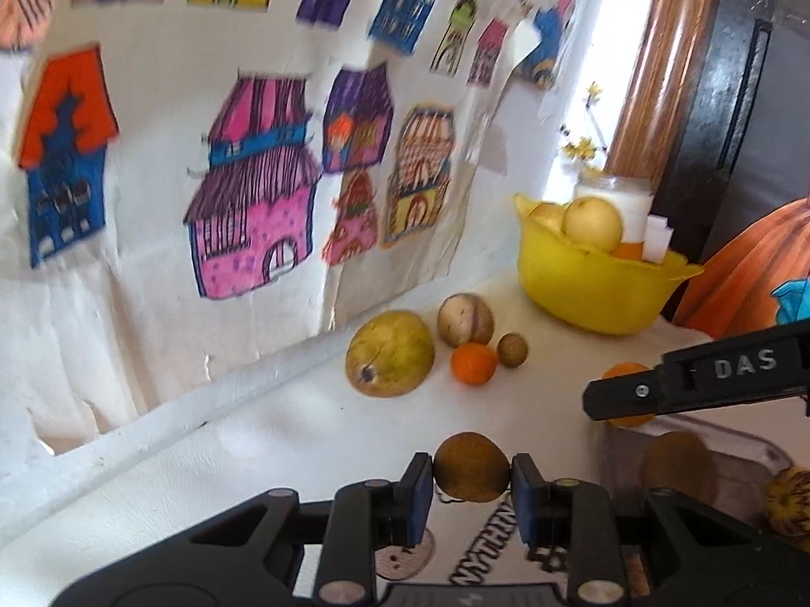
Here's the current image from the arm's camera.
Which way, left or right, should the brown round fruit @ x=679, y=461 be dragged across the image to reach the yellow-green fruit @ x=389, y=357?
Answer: left
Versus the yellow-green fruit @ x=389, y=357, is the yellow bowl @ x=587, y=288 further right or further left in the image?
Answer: right
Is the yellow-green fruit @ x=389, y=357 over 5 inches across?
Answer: no
